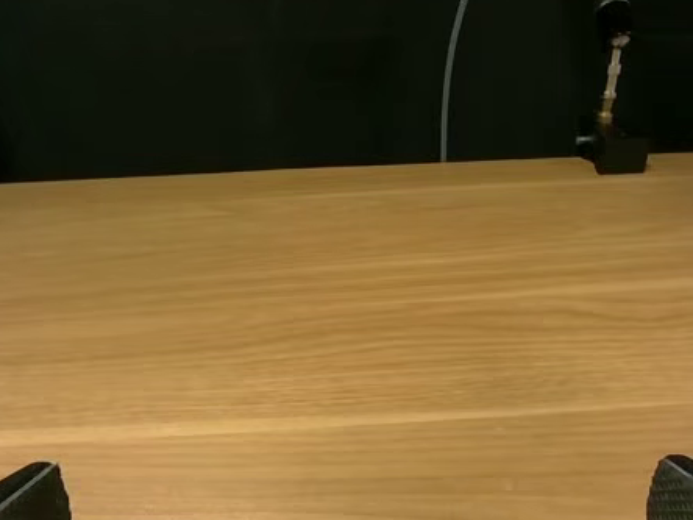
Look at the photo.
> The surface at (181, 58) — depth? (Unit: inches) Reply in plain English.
25.4 inches from the camera.
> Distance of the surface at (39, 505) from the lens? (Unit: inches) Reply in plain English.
Roughly 2.9 inches from the viewpoint.
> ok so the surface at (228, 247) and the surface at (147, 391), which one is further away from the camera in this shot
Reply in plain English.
The surface at (228, 247) sits farther back.
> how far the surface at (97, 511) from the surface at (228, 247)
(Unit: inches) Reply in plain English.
Approximately 9.7 inches.
